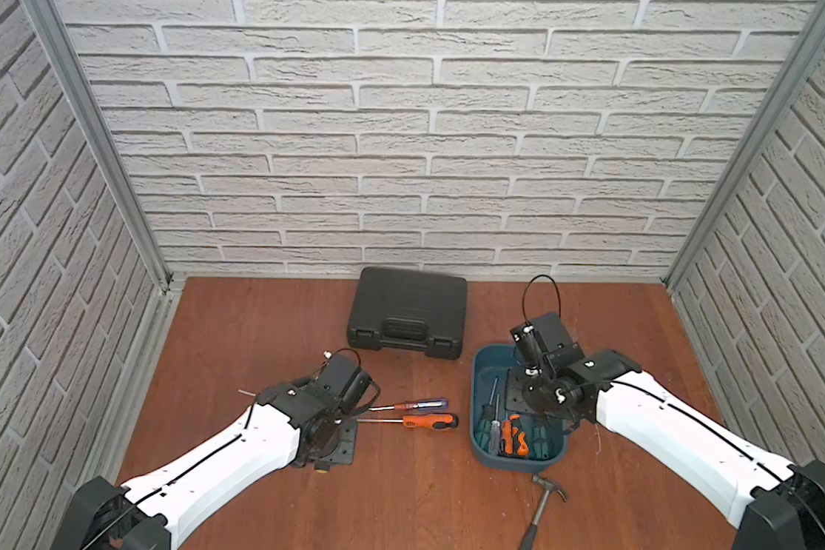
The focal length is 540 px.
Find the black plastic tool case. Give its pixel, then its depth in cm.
(380, 294), 116.4 cm
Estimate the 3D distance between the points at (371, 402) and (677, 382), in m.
0.68
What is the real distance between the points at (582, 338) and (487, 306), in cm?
21.2
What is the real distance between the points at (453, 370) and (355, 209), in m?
0.39
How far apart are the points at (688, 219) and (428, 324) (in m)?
0.61
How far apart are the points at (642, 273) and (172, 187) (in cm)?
106.3
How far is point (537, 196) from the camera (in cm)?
110.4
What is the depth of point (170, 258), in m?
1.24
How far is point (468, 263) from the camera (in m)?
1.25
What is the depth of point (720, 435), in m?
0.51
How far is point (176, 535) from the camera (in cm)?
45.8
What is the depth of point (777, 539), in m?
0.42
